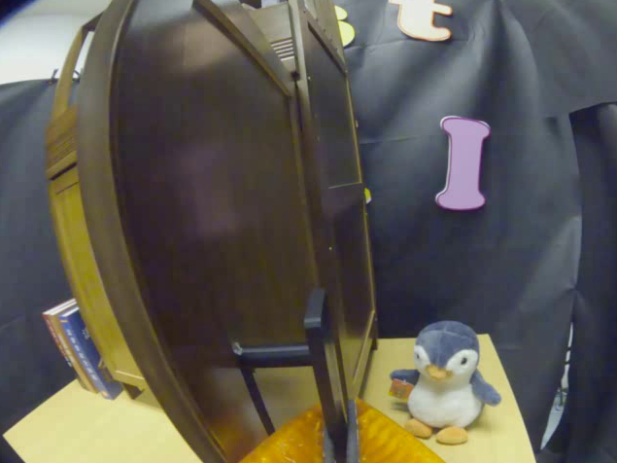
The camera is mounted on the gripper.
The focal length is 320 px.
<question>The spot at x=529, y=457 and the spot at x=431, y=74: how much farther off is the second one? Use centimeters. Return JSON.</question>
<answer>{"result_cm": 50.7}</answer>
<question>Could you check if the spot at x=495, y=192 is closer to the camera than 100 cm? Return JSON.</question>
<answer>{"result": true}</answer>
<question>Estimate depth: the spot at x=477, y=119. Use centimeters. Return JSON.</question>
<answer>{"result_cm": 74.6}</answer>
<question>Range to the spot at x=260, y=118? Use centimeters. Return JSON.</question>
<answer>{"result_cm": 24.0}</answer>
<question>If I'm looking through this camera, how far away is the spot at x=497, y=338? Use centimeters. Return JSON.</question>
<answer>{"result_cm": 81.3}</answer>
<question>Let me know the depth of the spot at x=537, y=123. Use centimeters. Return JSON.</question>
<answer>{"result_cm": 68.3}</answer>
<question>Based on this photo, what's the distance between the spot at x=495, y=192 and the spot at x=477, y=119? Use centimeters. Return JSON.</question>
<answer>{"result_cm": 24.8}</answer>
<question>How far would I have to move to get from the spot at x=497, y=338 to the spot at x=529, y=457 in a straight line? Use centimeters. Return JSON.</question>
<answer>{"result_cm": 63.3}</answer>
